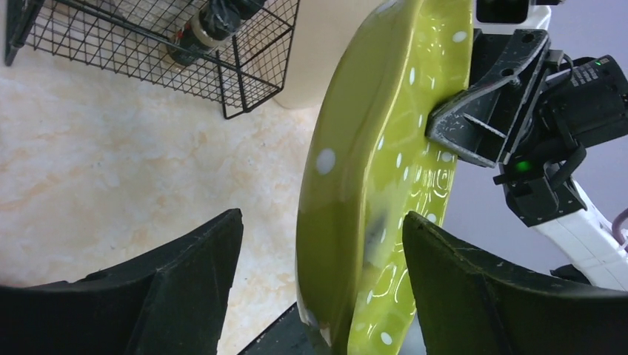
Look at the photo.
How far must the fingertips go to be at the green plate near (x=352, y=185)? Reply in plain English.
The gap from the gripper tips to the green plate near (x=352, y=185) is around 6.2 cm.
